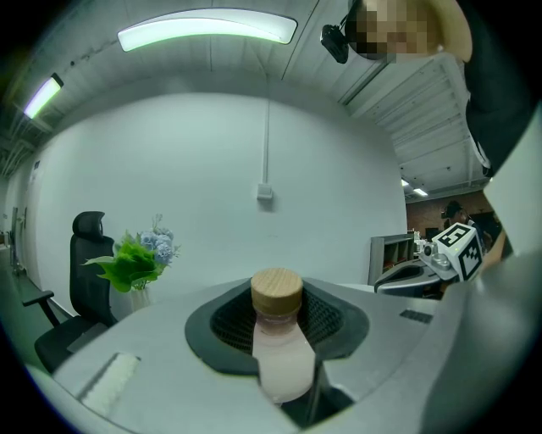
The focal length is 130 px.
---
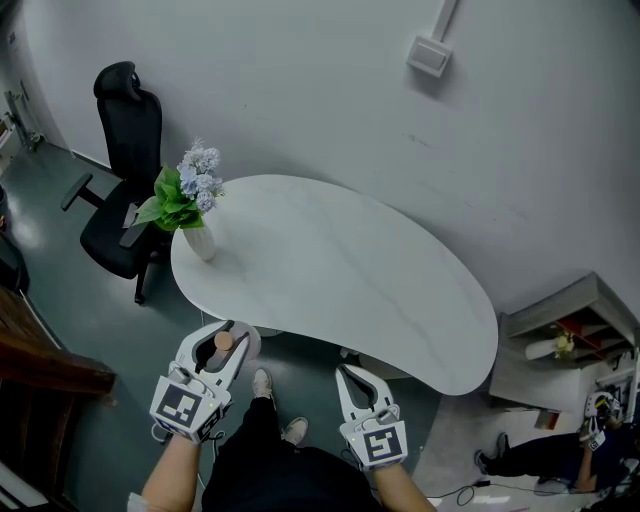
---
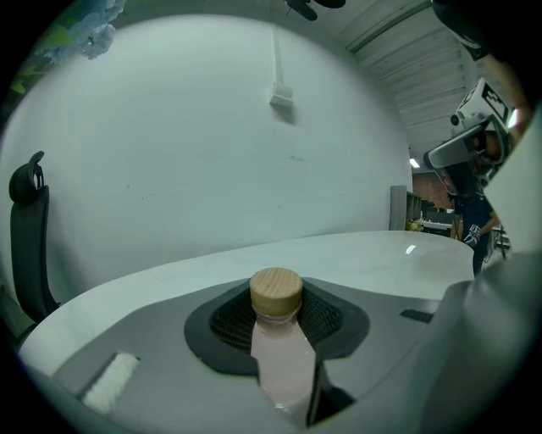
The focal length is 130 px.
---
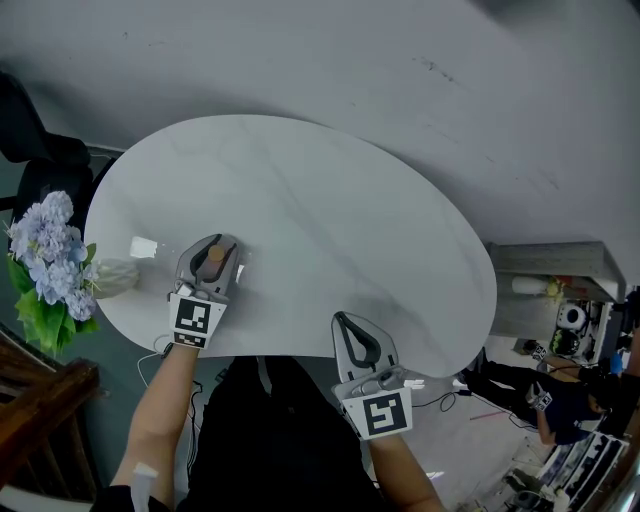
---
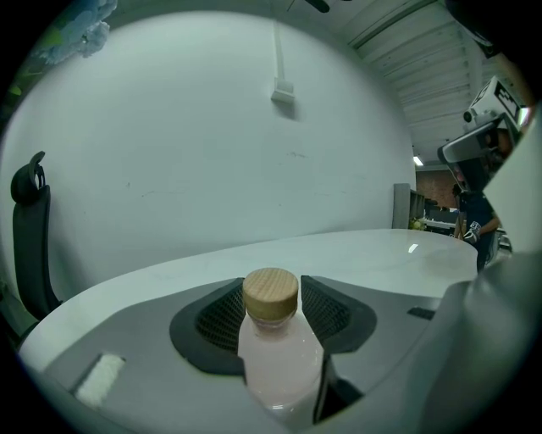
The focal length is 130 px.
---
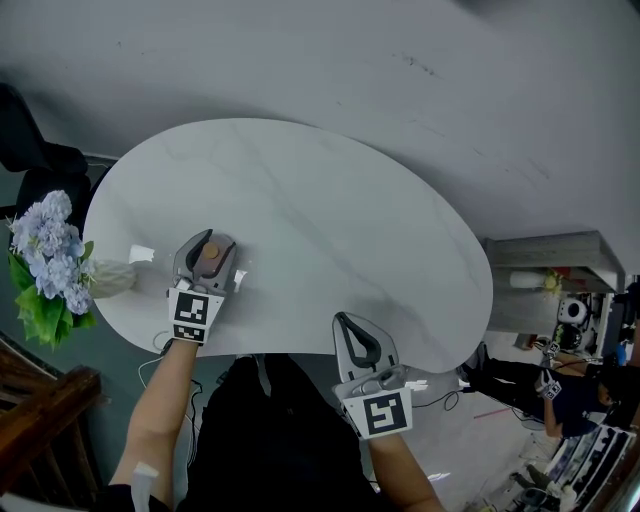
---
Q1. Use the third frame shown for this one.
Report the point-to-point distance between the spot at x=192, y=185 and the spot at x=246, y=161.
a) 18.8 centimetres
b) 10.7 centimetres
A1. a) 18.8 centimetres

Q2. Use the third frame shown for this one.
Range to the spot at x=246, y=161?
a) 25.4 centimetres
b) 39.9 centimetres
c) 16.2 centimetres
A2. b) 39.9 centimetres

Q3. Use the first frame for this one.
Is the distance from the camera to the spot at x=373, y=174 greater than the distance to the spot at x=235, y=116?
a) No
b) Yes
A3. b) Yes

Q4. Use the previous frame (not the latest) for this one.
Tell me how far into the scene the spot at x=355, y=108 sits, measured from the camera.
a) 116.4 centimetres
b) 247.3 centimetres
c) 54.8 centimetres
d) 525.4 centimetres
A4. c) 54.8 centimetres

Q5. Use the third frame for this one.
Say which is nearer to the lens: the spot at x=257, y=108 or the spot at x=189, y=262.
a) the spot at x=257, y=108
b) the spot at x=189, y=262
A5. b) the spot at x=189, y=262

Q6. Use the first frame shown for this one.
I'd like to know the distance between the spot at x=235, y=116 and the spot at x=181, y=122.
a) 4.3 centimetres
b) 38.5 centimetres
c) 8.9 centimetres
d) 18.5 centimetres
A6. b) 38.5 centimetres

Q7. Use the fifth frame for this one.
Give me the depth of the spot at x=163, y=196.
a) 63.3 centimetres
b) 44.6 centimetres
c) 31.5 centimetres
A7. c) 31.5 centimetres

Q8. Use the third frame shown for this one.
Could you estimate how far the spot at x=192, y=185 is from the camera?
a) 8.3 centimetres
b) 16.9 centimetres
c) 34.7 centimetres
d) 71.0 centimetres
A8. c) 34.7 centimetres

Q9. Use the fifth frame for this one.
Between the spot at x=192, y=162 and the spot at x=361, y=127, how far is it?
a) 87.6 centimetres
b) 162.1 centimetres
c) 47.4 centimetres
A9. a) 87.6 centimetres

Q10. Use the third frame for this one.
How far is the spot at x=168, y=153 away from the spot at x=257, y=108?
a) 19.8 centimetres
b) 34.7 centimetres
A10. b) 34.7 centimetres

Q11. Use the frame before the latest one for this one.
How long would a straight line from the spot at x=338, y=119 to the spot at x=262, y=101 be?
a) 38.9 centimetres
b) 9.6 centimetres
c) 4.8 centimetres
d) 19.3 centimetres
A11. a) 38.9 centimetres

